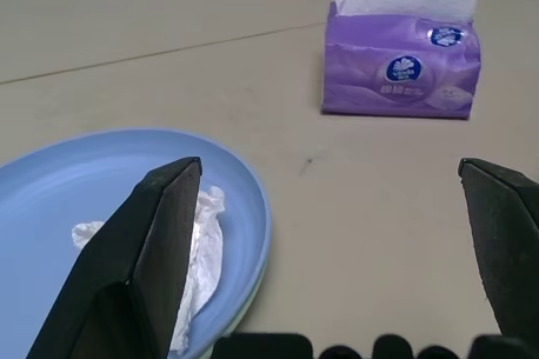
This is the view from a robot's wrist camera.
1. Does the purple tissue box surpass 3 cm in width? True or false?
true
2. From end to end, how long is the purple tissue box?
11.1 cm
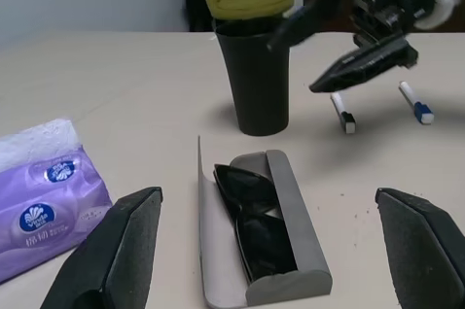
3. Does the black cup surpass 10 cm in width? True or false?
false
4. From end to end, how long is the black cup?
12.7 cm
